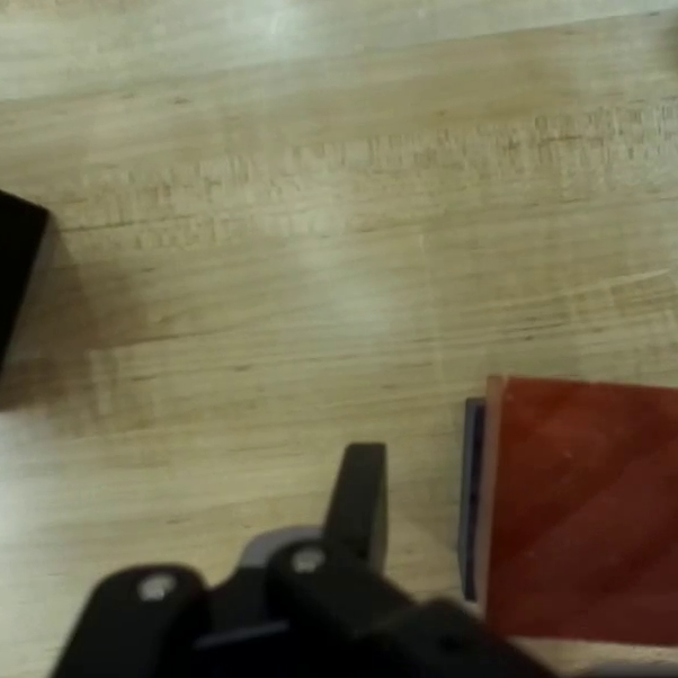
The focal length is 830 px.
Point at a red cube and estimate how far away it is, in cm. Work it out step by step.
Pixel: (626, 514)
Opposite edges: (597, 641), (615, 383)
Size in pixels = √((615 - 597)² + (641 - 383)²) = 259 px
Actual size ≈ 5.0 cm
Depth = focal length · actual size / size in pixels = 830 · 5.0 / 259 = 16.0 cm
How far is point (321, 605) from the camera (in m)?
0.103
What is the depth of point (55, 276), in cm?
25.4
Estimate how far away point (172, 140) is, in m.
0.254
